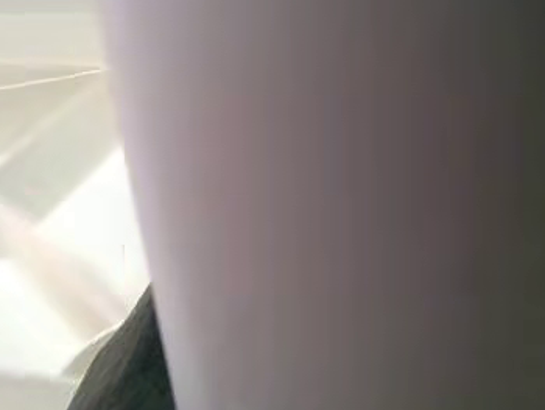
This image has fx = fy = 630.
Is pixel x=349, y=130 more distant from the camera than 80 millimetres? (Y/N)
N
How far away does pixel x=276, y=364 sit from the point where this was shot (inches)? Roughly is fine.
Depth: 2 inches.
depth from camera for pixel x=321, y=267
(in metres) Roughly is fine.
Estimated at 0.05 metres.
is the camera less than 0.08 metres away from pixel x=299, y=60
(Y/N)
Y
